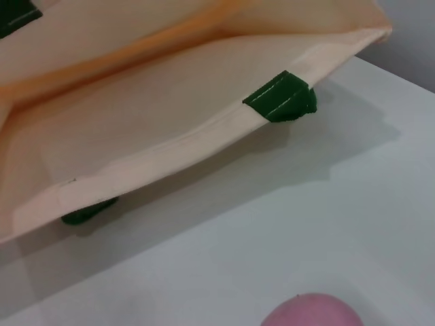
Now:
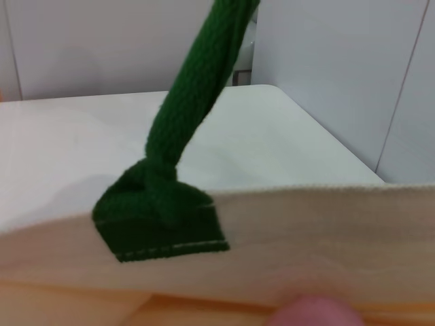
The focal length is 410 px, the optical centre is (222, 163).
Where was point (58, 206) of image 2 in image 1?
out of view
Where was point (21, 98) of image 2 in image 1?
out of view
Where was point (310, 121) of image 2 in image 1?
out of view
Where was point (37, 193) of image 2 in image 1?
out of view
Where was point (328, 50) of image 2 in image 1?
out of view
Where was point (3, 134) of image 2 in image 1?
out of view
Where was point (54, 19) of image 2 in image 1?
out of view
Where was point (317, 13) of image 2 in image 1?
out of view
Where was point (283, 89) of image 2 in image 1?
out of view
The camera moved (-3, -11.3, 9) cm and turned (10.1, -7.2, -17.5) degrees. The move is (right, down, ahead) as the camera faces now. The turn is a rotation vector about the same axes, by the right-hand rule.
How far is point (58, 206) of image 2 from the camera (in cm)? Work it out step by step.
Same point in image 1: out of view, so can't triangulate
Depth by eye ≈ 45.8 cm
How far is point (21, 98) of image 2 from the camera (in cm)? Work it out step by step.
Same point in image 1: out of view, so can't triangulate
Depth by eye ≈ 72.8 cm
